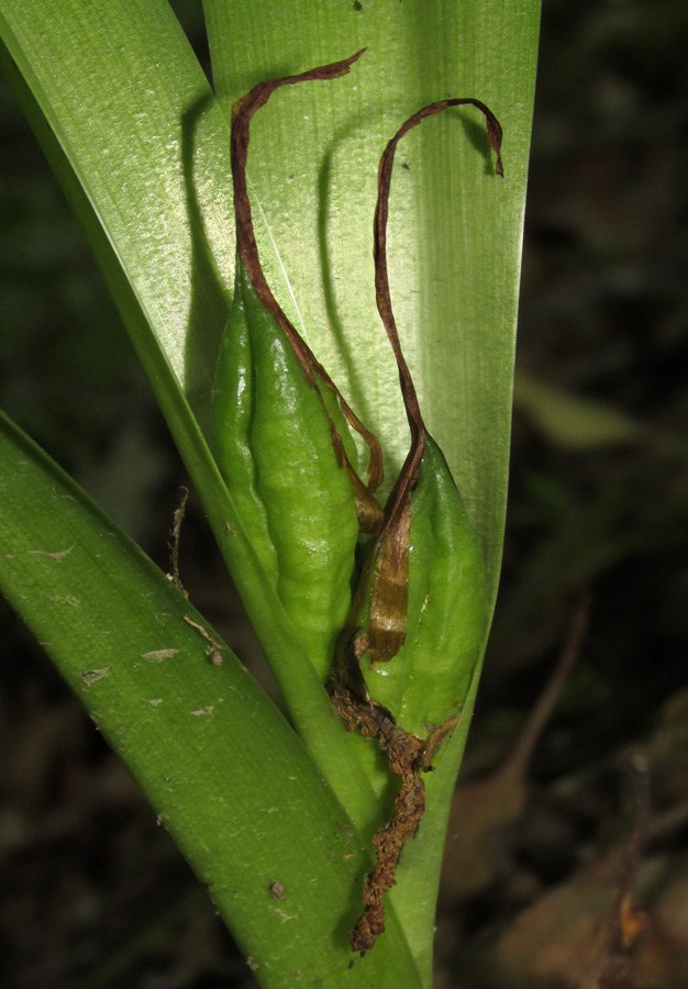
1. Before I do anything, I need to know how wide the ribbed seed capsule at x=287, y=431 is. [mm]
14
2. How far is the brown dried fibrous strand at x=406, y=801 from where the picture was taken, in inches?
5
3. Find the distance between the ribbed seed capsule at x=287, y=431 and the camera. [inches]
4
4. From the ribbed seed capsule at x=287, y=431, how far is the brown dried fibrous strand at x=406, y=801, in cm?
4
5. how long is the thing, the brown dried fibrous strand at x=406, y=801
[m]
0.03
